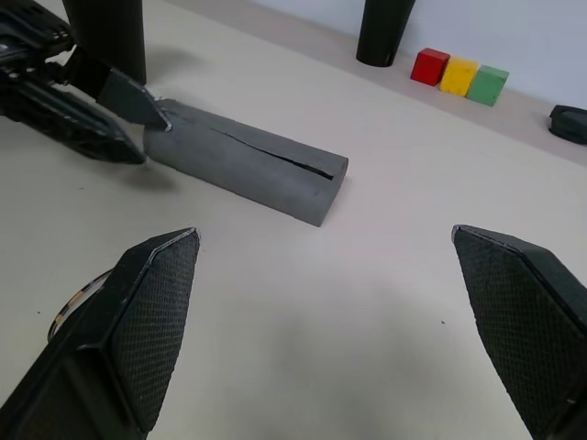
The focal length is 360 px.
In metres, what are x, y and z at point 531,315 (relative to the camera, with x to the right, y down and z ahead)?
(0.045, 0.018, 0.068)

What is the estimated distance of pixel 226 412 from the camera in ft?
0.493

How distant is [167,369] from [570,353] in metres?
0.075

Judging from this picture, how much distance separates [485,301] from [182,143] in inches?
8.86

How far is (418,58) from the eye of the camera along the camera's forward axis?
52.5 cm

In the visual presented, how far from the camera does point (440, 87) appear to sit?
1.714 ft

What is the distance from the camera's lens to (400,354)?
6.71 inches

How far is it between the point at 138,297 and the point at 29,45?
19.9 cm

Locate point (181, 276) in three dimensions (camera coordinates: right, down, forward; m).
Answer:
(-0.027, 0.014, 0.087)

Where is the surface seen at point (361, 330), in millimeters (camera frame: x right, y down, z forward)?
(36, 57, 187)

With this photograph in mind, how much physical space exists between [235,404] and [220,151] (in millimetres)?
163

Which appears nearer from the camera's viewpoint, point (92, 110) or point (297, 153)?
point (92, 110)

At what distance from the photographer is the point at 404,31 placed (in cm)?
61.6

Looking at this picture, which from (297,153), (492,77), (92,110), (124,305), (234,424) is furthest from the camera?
(492,77)

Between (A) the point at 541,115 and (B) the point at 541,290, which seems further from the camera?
(A) the point at 541,115

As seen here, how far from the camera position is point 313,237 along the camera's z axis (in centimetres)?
24.5

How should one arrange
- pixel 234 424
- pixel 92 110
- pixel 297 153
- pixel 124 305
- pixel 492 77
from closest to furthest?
pixel 124 305 < pixel 234 424 < pixel 92 110 < pixel 297 153 < pixel 492 77

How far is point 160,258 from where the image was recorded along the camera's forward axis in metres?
0.075

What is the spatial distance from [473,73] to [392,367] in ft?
1.548

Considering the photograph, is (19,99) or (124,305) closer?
(124,305)

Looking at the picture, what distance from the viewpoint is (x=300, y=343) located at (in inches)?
7.19

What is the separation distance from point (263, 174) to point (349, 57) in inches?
16.92

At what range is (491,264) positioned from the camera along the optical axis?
8.2cm
